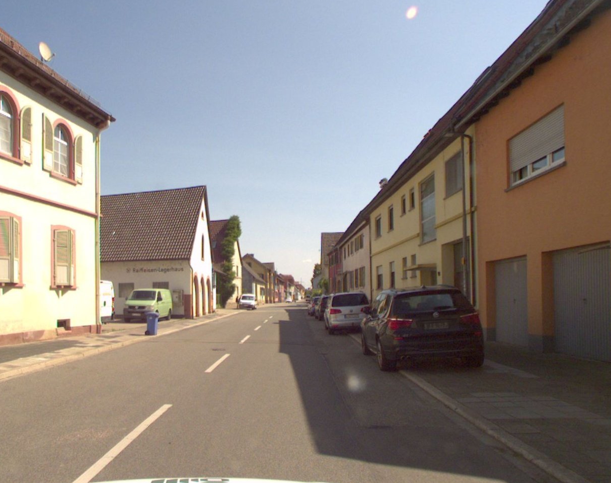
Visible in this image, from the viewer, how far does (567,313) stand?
12560 millimetres

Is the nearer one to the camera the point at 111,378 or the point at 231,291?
the point at 111,378

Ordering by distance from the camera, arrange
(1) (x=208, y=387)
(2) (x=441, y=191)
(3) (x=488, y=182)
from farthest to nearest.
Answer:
(2) (x=441, y=191), (3) (x=488, y=182), (1) (x=208, y=387)

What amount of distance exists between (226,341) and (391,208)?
587 inches

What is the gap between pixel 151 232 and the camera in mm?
33784

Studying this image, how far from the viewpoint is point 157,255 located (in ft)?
103

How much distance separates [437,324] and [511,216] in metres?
6.06

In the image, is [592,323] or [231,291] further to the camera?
[231,291]

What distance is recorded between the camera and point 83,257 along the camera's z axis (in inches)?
652

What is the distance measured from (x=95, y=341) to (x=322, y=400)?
33.0ft

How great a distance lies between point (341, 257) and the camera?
47826 mm

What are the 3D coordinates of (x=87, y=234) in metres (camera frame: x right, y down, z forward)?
(-8.11, -0.34, 16.89)

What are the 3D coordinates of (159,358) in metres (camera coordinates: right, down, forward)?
(-3.61, 2.83, 11.36)

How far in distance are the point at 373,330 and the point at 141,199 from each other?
30349 mm

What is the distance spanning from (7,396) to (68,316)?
31.5 feet

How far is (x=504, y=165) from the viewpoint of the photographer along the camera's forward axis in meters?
15.2

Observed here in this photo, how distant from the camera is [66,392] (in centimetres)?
693

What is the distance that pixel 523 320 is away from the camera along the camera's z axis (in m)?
14.4

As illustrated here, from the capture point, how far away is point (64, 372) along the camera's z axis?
884cm

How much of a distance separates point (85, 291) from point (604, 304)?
47.9 feet

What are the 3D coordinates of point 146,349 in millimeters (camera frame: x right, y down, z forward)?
(-4618, 3072, 13296)

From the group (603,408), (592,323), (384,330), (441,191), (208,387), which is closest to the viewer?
(603,408)
